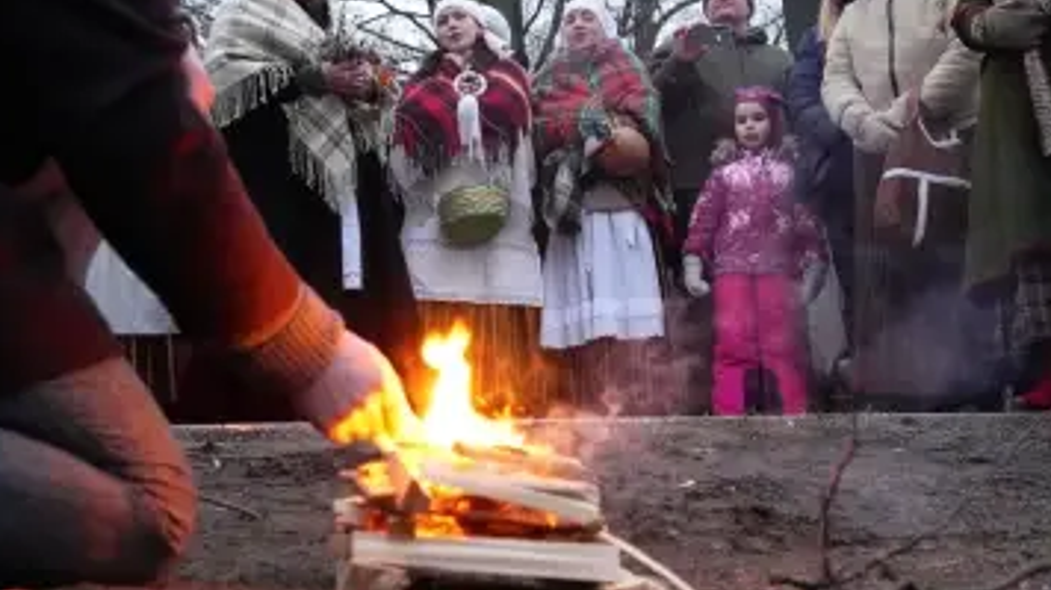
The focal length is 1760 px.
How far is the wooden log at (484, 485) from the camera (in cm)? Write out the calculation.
Edge pixels: (409, 478), (600, 507)
Real span ≈ 32.2 cm
Span in pixels = √((600 − 409)² + (507 − 478)²) = 193 px
Depth = focal length × real span ÷ span in pixels = 1760 × 32.2 ÷ 193 = 293.6 cm
